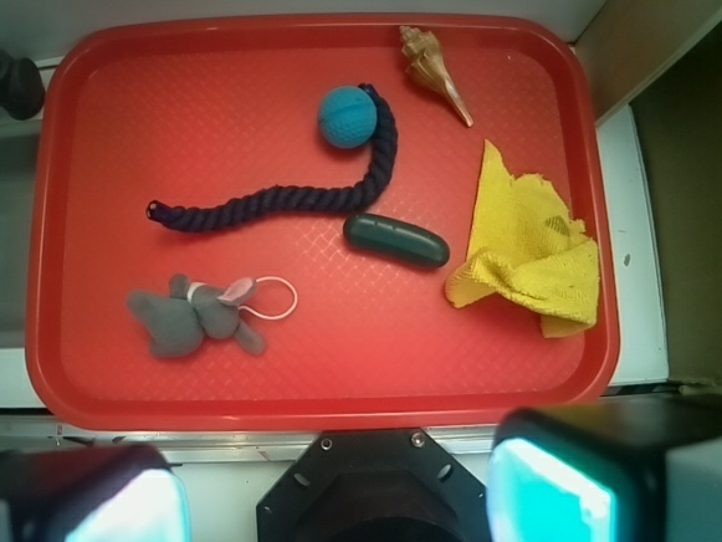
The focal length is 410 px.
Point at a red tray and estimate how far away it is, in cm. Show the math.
Pixel: (334, 372)
Edges: (33, 227), (606, 219)
Size in the image = sqrt((606 - 33)^2 + (227 - 219)^2) = 573 px
Real size: about 40.5 cm
Distance = focal length * real size / size in the image = 410 * 40.5 / 573 = 29.0 cm
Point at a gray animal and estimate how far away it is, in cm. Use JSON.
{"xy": [191, 317], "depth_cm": 25.0}
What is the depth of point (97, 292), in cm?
28.4
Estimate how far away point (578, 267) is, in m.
0.272
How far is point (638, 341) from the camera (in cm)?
29.2
